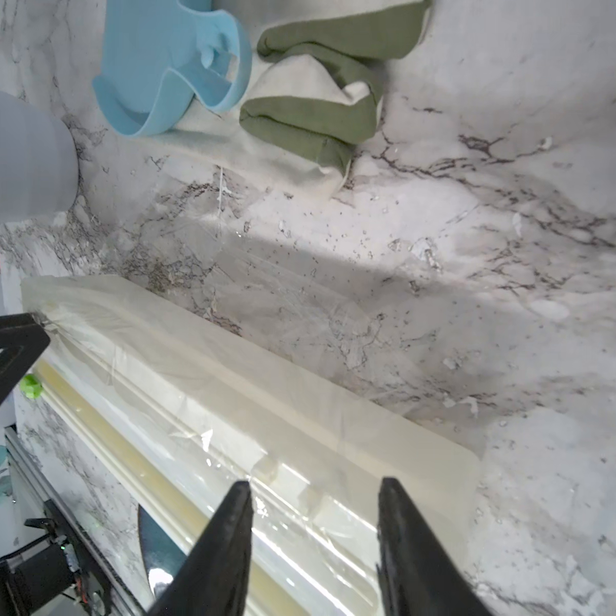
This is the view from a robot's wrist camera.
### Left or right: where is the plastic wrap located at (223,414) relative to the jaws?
Left.

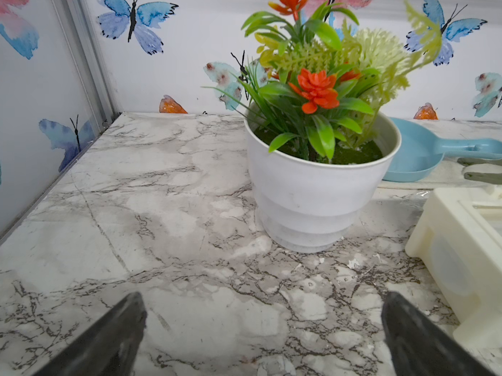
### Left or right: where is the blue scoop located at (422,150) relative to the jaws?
Right.

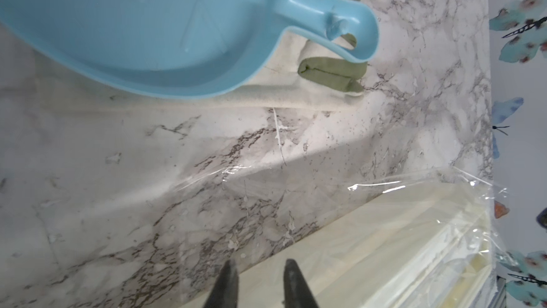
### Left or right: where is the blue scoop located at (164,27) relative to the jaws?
Left.

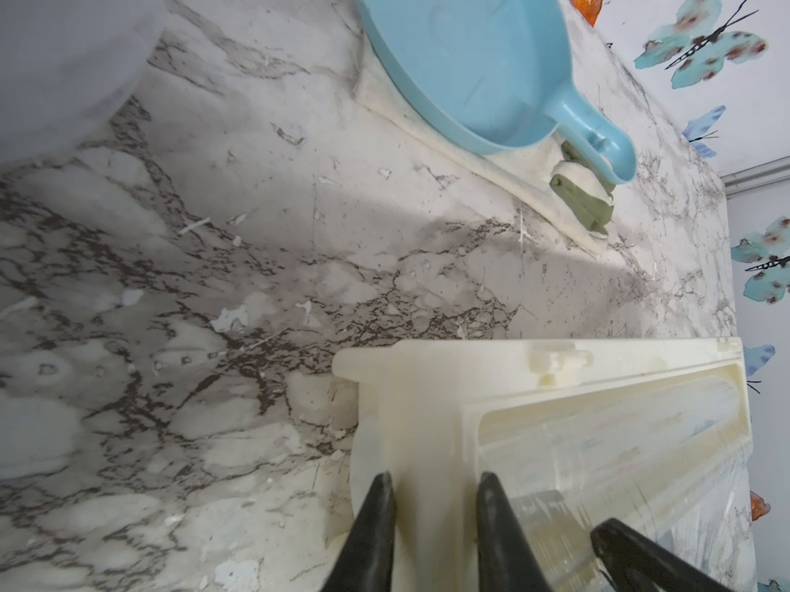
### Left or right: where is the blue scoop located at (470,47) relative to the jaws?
Right.

